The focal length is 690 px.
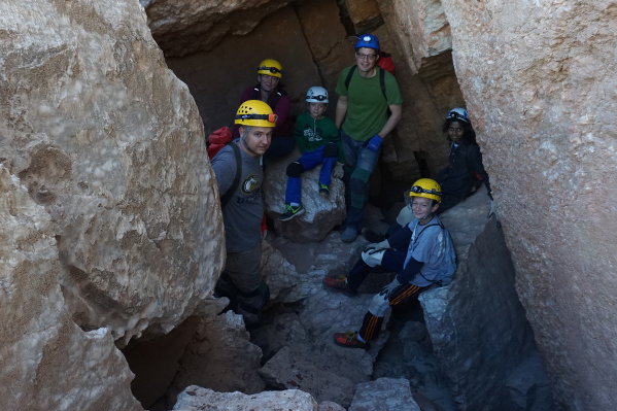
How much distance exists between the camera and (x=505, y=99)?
3.08m

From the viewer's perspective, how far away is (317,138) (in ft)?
18.8

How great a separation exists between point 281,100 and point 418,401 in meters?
2.67

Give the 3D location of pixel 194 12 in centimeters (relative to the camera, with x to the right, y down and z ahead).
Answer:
(-85, -144, 514)

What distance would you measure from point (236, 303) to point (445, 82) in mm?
2574

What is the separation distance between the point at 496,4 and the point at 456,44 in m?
0.53

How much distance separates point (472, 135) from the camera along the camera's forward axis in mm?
5614

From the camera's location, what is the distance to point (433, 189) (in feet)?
15.3

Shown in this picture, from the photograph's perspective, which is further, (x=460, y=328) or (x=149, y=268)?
(x=460, y=328)

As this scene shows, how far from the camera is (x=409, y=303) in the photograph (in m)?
5.16

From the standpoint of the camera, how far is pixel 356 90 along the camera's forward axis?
5.57 metres

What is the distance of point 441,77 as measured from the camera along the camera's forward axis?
5742mm

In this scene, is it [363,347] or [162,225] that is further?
[363,347]

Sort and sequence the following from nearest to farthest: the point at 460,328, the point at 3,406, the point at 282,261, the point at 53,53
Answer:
the point at 3,406
the point at 53,53
the point at 460,328
the point at 282,261

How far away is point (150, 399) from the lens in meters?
3.32

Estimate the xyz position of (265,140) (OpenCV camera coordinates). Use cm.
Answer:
(-25, -37, 396)

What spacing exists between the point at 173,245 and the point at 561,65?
1698 mm

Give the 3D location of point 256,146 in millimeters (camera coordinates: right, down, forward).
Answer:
(-296, -338, 3966)

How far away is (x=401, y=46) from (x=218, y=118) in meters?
1.67

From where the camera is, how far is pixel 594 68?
2497 millimetres

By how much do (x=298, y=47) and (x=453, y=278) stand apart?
2623mm

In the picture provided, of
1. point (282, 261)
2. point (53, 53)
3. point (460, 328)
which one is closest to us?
point (53, 53)
